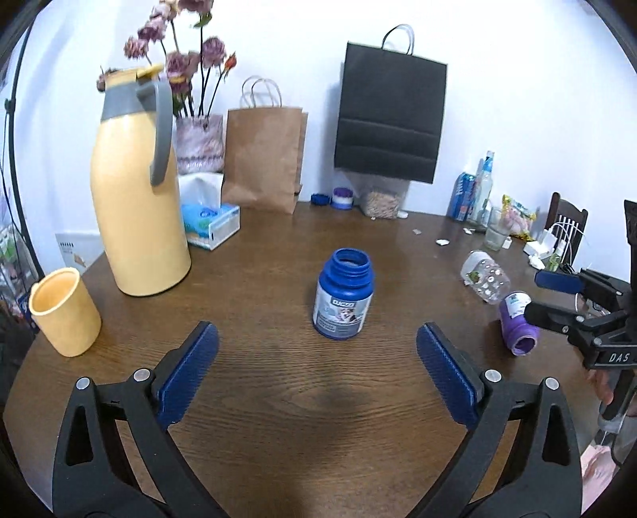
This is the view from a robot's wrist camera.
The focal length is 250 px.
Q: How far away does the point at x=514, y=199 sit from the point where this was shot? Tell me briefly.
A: I'd estimate 71.1 cm.
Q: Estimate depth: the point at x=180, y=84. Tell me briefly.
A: The camera is 34.9 cm from the point at x=180, y=84.
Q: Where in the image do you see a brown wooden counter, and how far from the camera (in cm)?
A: x=302, y=403, 20.6 cm
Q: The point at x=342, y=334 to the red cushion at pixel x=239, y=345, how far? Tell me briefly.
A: I can't answer that: there isn't a red cushion in the photo.
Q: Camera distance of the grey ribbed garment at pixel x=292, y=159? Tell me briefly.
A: I don't see the grey ribbed garment anywhere in the frame.
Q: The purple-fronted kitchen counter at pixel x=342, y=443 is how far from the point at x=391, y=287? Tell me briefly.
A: I don't see a purple-fronted kitchen counter.
